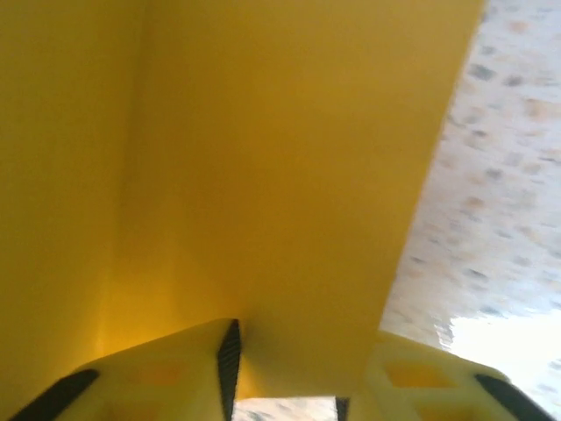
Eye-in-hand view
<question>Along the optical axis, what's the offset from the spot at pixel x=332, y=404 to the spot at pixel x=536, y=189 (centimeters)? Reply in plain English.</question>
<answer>Estimated -2.5 cm.</answer>
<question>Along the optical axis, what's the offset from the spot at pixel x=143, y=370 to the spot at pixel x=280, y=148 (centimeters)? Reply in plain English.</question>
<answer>Estimated 2.5 cm.</answer>
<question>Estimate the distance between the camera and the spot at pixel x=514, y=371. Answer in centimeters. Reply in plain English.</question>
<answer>The depth is 9.3 cm.</answer>
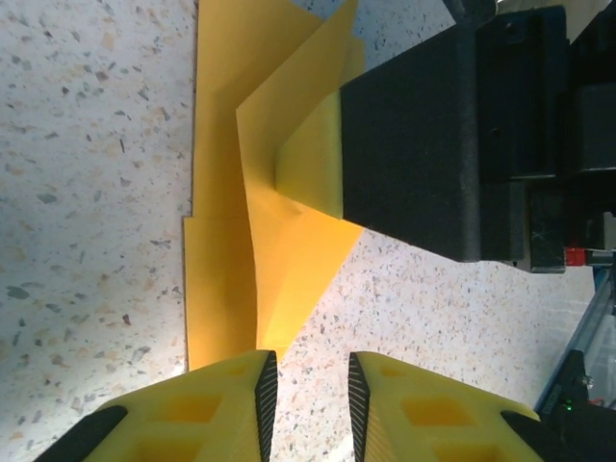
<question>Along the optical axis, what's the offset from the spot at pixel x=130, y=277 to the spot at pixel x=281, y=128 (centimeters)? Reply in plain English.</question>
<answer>Estimated 2.7 cm.</answer>
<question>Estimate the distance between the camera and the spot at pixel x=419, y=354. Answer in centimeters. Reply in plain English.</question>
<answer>The depth is 22.3 cm.</answer>
